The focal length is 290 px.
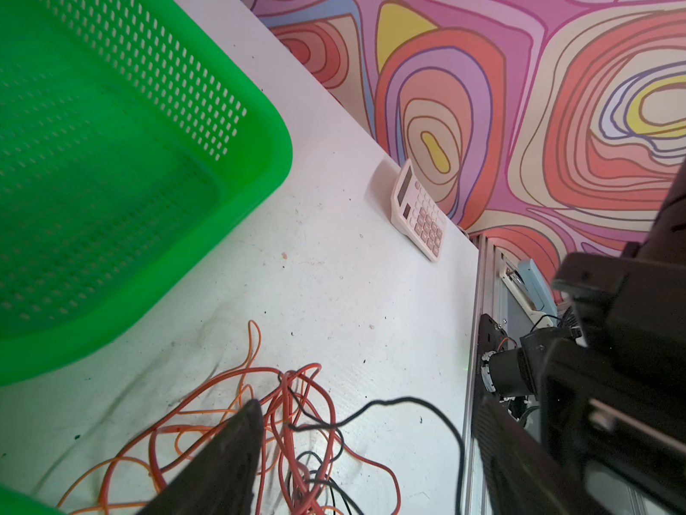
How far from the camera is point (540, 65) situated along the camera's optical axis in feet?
1.354

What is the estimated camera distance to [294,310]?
1.047 feet

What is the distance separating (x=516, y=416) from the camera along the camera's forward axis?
16.85 inches

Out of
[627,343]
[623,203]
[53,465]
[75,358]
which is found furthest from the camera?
[623,203]

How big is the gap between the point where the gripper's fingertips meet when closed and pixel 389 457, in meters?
0.269

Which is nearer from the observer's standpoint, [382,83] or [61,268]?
[61,268]

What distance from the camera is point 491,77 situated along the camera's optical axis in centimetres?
45.0

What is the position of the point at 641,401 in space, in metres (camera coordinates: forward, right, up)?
(0.073, 0.084, -0.038)

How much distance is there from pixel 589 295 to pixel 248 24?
0.575 m

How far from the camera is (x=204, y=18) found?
42.2 cm

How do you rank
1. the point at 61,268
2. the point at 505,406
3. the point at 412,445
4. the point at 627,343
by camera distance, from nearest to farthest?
the point at 627,343 < the point at 61,268 < the point at 412,445 < the point at 505,406

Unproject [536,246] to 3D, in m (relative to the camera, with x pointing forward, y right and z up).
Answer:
(0.609, 0.437, 0.023)

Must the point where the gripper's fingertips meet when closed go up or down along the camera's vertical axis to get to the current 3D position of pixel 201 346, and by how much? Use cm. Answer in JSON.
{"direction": "down", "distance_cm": 2.2}

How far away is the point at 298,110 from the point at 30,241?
338mm

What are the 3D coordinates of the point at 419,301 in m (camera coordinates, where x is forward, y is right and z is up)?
(0.433, 0.118, -0.063)

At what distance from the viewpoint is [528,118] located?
0.463 metres

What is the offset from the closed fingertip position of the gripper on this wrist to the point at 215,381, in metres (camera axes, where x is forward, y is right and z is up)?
(0.159, -0.114, -0.047)

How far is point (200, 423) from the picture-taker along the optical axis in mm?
240

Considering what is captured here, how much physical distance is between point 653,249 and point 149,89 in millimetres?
394

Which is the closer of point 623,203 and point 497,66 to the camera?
point 497,66

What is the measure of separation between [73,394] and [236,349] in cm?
10.4

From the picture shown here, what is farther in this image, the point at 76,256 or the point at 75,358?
the point at 76,256

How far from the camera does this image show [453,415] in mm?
383

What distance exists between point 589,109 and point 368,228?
0.398 metres

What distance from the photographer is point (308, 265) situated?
1.153 ft

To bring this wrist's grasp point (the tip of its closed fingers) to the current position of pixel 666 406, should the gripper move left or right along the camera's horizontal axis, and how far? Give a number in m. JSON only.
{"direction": "right", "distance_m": 0.079}

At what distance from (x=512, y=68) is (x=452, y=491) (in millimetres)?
570
